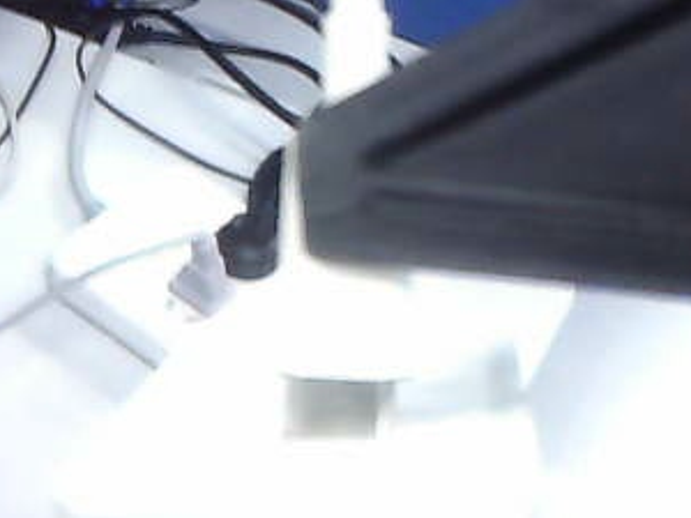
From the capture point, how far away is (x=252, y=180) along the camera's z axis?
579 mm

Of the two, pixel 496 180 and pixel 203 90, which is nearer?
pixel 496 180

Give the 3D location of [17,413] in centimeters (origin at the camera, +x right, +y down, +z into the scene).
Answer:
(-14.5, 6.7, 49.3)

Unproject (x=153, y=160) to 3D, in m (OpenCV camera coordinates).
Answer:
(-0.109, -0.057, 0.603)

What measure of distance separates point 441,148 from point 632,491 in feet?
1.76

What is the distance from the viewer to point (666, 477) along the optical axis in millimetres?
583

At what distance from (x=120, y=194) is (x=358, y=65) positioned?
0.50m

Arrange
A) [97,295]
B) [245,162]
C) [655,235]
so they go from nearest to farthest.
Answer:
[655,235] < [97,295] < [245,162]

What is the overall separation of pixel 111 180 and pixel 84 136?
0.119ft

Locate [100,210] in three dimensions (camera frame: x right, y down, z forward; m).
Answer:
(-0.128, -0.026, 0.564)

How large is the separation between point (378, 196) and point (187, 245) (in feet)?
1.50

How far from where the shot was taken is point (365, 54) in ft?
0.31

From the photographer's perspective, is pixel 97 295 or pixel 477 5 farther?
pixel 477 5

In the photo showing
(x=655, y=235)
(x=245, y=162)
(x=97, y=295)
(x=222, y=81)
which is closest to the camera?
(x=655, y=235)

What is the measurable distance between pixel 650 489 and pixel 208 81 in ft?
1.19

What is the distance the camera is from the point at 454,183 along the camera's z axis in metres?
0.07

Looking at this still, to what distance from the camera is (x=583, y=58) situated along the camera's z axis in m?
0.07

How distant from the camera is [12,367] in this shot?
50.7 cm

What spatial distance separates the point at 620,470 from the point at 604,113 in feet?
1.78

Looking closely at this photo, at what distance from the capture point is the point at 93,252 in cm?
52.2

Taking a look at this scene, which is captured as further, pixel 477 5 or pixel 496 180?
pixel 477 5

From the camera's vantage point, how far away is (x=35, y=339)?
51.7cm

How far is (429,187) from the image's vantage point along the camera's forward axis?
0.08 meters
